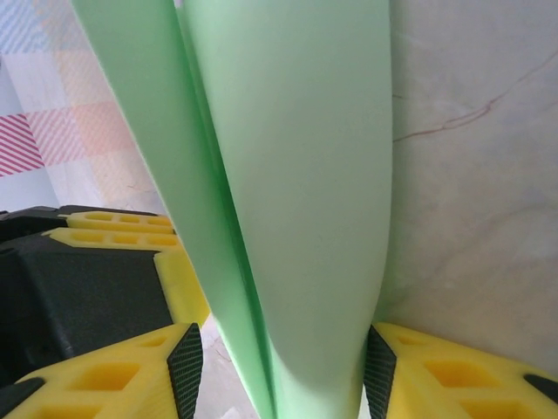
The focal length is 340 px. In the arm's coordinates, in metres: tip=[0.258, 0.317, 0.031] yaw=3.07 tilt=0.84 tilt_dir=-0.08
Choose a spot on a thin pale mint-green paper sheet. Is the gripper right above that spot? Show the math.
Thin pale mint-green paper sheet: pixel (295, 72)
Spot straight below the gripper: (292, 331)
Gap right in the picture ≈ -0.005 m
Gap up in the picture ≈ 0.067 m
Picture right, in the arm's axes = (cos(yaw), sin(yaw)) = (cos(3.07), sin(3.07)) = (-0.997, 0.072)
Picture up, in the arm's axes = (-sin(yaw), cos(yaw)) = (-0.072, -0.997)
Move = gap right · picture right + gap up · picture up = -0.005 · (-0.997, 0.072) + 0.067 · (-0.072, -0.997) = (0.000, -0.067) m
Target = tip + move = (0.258, 0.317) + (0.000, -0.067) = (0.258, 0.250) m
Length of the move = √(0.000² + (-0.067)²) = 0.067 m
Lined up (within 0.02 m)? 0.067 ≥ 0.02, so no
